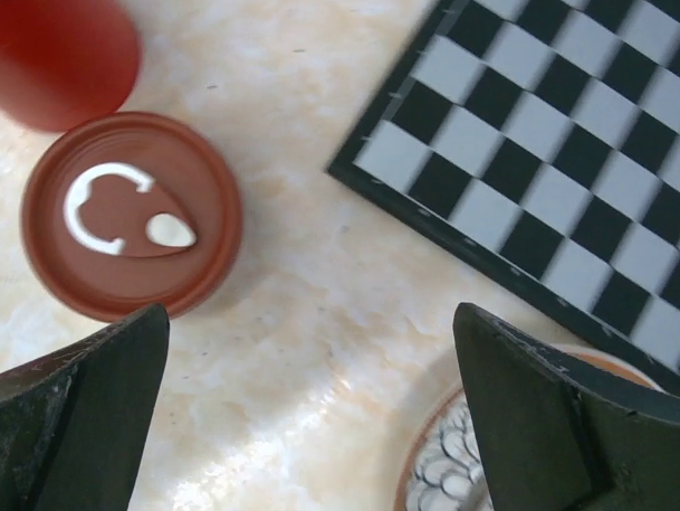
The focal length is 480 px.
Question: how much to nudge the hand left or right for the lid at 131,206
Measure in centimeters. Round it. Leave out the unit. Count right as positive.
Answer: -10

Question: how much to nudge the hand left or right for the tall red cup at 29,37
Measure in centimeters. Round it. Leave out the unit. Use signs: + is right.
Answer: -13

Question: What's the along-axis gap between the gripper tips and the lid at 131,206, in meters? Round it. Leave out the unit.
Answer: 0.10

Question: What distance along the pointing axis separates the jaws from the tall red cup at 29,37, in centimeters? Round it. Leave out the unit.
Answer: 13

